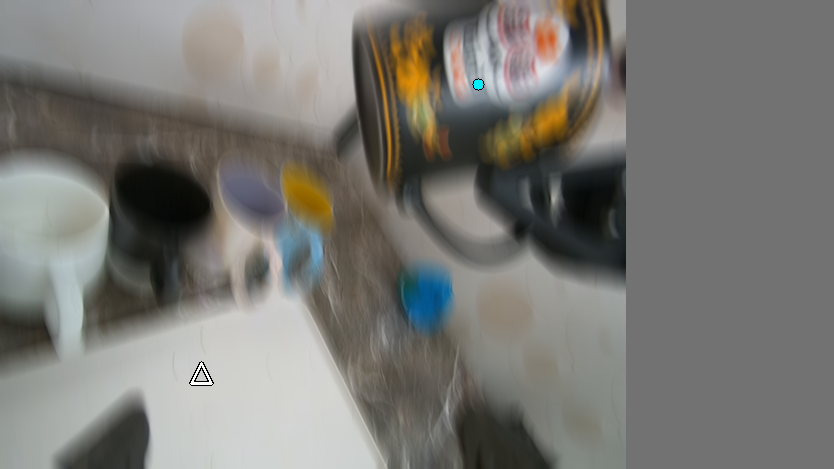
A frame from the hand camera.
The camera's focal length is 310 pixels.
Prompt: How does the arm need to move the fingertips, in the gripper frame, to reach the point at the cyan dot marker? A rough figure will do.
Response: The fingertips need to go 0.08 m right, 0.08 m up and 0.10 m forward.

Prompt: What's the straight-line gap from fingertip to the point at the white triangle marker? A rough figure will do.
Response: About 0.26 m.

